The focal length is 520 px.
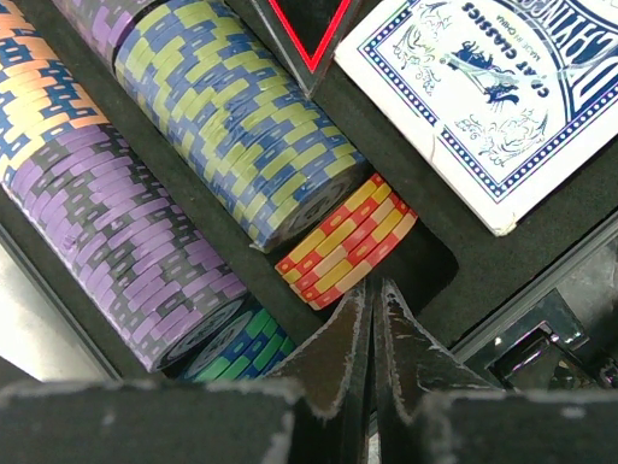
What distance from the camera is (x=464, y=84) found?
0.413 ft

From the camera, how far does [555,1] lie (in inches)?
4.57

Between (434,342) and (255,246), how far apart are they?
0.065 m

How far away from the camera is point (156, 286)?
0.488 feet

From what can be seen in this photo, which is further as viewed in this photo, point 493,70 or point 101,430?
point 493,70

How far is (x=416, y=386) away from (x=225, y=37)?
107 mm

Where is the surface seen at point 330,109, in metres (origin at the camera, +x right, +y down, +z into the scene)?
(0.006, -0.034, 0.144)

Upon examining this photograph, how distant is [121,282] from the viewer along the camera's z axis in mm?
150

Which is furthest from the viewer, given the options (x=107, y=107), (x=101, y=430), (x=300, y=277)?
(x=107, y=107)

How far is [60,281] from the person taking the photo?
17.8 cm

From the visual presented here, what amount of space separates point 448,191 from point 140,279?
0.087m

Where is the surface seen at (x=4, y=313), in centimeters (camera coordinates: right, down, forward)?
(-10.6, 2.9, 20.0)

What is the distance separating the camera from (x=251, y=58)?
0.464 ft

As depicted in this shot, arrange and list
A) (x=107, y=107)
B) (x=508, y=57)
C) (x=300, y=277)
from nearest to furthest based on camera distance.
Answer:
(x=508, y=57), (x=300, y=277), (x=107, y=107)

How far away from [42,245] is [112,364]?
4.4 centimetres

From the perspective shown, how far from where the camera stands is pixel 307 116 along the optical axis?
138mm

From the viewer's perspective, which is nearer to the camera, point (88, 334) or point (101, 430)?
point (101, 430)

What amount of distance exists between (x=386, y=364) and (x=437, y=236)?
0.199 ft

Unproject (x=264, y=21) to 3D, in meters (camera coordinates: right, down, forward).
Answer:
(-0.011, -0.055, 0.138)

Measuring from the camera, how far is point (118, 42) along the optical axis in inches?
5.79

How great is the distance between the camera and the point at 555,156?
121 mm
